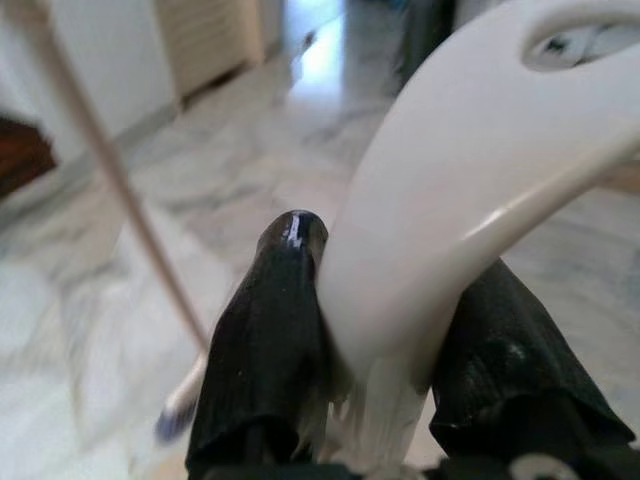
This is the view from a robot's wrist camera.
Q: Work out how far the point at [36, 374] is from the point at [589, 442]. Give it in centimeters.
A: Straight line: 107.8 centimeters.
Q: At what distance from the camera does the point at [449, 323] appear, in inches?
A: The depth is 2.4 inches.
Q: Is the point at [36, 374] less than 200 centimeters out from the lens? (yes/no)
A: Yes.
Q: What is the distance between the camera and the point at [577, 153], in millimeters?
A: Its depth is about 65 millimeters.
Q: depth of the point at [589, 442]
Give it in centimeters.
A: Looks like 7.1 centimeters.
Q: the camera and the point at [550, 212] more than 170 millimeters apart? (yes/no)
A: No.
